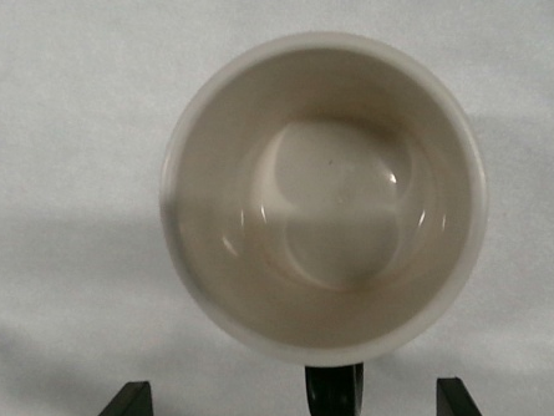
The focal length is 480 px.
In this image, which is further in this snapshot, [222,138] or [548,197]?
[548,197]

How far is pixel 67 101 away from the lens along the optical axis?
248 mm

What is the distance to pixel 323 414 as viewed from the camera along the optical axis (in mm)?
160

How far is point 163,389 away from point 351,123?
0.496 ft

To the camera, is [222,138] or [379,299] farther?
[379,299]

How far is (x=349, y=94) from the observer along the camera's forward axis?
0.592 ft

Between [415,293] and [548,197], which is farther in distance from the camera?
[548,197]

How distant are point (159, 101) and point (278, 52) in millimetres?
111

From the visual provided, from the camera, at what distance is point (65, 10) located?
24.8 centimetres

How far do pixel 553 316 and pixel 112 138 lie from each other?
21.9cm

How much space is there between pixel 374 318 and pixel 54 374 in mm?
167

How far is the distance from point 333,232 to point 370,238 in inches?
0.68

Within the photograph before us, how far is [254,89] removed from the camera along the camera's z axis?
0.529 ft

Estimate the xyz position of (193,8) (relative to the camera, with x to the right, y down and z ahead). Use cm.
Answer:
(-3.9, -9.5, 23.4)

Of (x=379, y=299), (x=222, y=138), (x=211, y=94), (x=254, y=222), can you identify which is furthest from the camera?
(x=254, y=222)

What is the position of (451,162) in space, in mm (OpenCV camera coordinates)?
(55, -14, 147)

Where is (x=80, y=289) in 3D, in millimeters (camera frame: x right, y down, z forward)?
(-95, 40, 244)

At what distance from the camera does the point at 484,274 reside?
0.203 metres

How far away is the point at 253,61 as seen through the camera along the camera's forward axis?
143 mm

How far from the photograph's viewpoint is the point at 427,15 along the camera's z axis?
209 mm

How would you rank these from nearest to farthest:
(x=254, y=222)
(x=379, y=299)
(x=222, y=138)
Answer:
(x=222, y=138) → (x=379, y=299) → (x=254, y=222)

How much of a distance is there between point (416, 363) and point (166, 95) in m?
0.170

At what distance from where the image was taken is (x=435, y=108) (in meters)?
0.135
